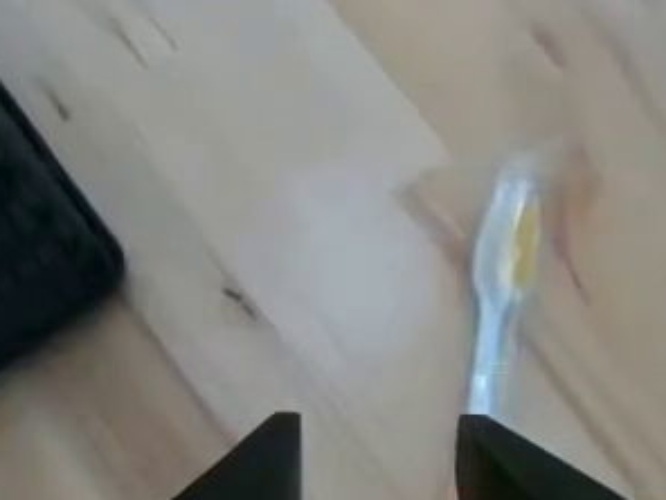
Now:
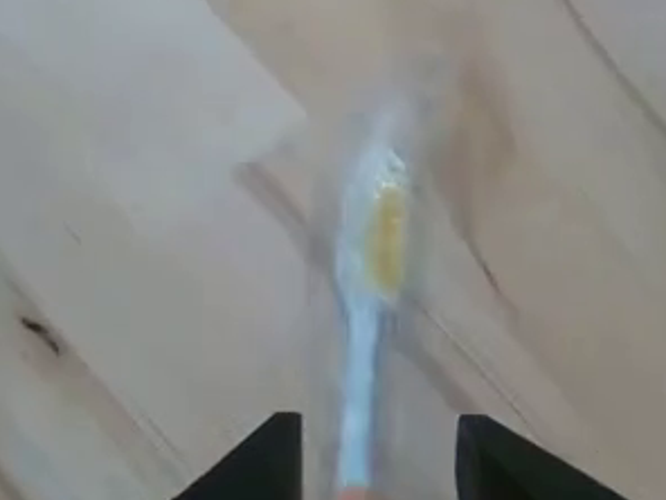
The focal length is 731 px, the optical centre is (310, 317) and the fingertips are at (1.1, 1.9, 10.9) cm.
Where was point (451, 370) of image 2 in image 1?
[553, 359]
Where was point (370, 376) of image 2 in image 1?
[495, 355]
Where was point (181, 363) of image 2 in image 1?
[348, 333]
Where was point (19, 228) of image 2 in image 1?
[221, 218]
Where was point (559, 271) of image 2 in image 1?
[633, 289]
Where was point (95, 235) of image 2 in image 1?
[282, 228]
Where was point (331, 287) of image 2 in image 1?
[469, 283]
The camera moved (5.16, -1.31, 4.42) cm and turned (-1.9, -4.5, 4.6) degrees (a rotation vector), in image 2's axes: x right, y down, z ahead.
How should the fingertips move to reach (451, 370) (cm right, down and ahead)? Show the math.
In image 1: (553, 359)
Lens distortion: small
Without the rotation = (553, 359) rotated by (1.9, 4.5, -4.6) degrees = (620, 313)
Parallax in x = 620 - 451 = 169 px
Pixels from centre = 620 - 310 = 310 px
Depth = (focal length · move right - pixels from centre · move ahead) / parallax = (731 · 5.16 - 310 · 4.42) / 169 = (3771.96 - 1370.2) / 169 = 2401.76 / 169 = 14.2 cm
Right of the camera = (x - centre x) · depth / focal length = (451 - 310) · 14.2 / 731 = 2.7 cm
Down from the camera = (y - centre y) · depth / focal length = (370 - 317) · 14.2 / 731 = 1.0 cm
From the fingertips = (right, down, depth) - fingertips = (2.7, 1.0, 14.2) - (1.1, 1.9, 10.9) = (1.6, -0.9, 3.3) cm
Would the fingertips close on that exact spot? no
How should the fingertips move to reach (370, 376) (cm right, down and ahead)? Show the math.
In image 1: (495, 355)
Lens distortion: small
Without the rotation = (495, 355) rotated by (1.9, 4.5, -4.6) degrees = (559, 314)
Parallax in x = 559 - 370 = 189 px
Pixels from centre = 559 - 310 = 249 px
Depth = (focal length · move right - pixels from centre · move ahead) / parallax = (731 · 5.16 - 249 · 4.42) / 189 = (3771.96 - 1100.58) / 189 = 2671.38 / 189 = 14.1 cm
Right of the camera = (x - centre x) · depth / focal length = (370 - 310) · 14.1 / 731 = 1.2 cm
Down from the camera = (y - centre y) · depth / focal length = (376 - 317) · 14.1 / 731 = 1.1 cm
From the fingertips = (right, down, depth) - fingertips = (1.2, 1.1, 14.1) - (1.1, 1.9, 10.9) = (0.1, -0.8, 3.2) cm
Would the fingertips close on that exact spot? no
